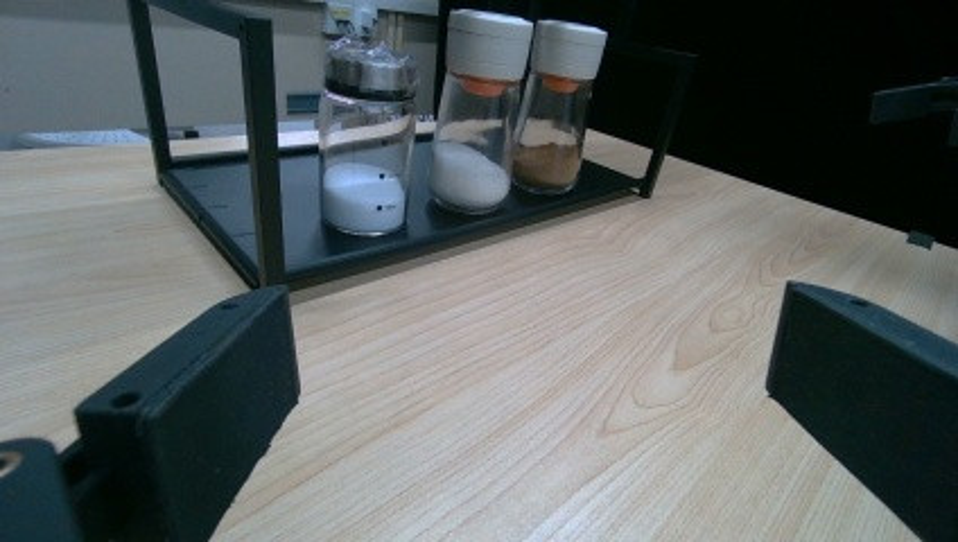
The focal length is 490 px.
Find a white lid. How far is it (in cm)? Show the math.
Location: (491, 37)
Edges: (447, 38), (528, 51)
Span in pixels = sqrt((528 - 447)**2 + (51 - 38)**2) = 82 px
Real span ~ 5.9 cm
Distance from the camera = focal length * real span / span in pixels = 490 * 5.9 / 82 = 35.3 cm
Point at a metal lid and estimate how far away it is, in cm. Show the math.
Location: (371, 73)
Edges: (326, 63), (415, 75)
Span in pixels = sqrt((415 - 326)**2 + (75 - 63)**2) = 90 px
Real span ~ 5.4 cm
Distance from the camera = focal length * real span / span in pixels = 490 * 5.4 / 90 = 29.4 cm
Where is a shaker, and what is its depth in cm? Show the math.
Location: (367, 107)
Edges: (362, 233), (370, 48)
Span in pixels = sqrt((370 - 362)**2 + (233 - 48)**2) = 185 px
Real span ~ 11.9 cm
Distance from the camera = focal length * real span / span in pixels = 490 * 11.9 / 185 = 31.5 cm
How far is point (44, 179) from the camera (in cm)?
37.6
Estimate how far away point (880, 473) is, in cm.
7.3
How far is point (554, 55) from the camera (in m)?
0.39
